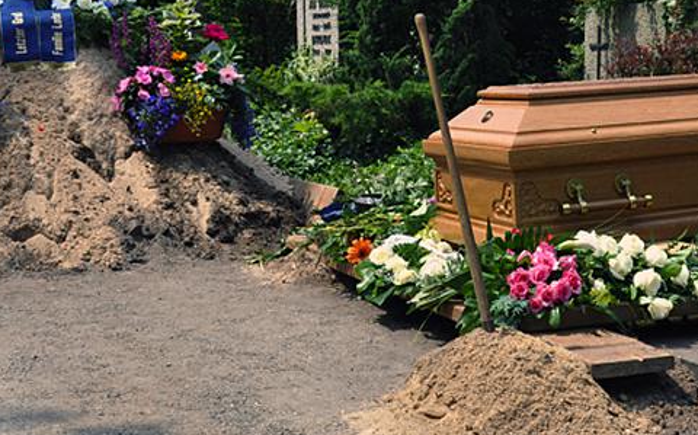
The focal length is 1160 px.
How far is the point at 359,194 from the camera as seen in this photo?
7.52 metres

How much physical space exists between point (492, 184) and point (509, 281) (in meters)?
0.83

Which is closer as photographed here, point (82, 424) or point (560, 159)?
point (82, 424)

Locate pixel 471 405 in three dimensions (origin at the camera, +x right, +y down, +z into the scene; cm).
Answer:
(42, 64, 395)

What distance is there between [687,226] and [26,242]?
4079mm

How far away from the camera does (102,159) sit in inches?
314

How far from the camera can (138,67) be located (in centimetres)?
826

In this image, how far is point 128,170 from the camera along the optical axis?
312 inches

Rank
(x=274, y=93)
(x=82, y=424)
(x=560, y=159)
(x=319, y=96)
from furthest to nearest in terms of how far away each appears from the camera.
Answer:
(x=274, y=93) > (x=319, y=96) > (x=560, y=159) > (x=82, y=424)

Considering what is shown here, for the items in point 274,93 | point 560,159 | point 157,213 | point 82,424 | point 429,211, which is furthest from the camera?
point 274,93

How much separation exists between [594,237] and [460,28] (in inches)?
274

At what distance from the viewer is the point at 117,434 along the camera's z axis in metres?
4.02

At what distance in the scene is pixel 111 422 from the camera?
4.16 meters

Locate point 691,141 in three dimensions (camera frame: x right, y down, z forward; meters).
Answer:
(1.60, -0.35, 5.34)

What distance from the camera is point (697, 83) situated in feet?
18.5

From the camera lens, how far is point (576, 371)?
3.97 metres

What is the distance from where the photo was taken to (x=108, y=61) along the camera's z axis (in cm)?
853

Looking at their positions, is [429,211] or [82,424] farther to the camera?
[429,211]

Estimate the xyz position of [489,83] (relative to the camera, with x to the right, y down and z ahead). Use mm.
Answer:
(1429, -1363, 11748)

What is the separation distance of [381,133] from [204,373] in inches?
260

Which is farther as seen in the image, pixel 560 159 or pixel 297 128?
pixel 297 128

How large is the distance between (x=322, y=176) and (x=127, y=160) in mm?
2727

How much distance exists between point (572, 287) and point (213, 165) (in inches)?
167
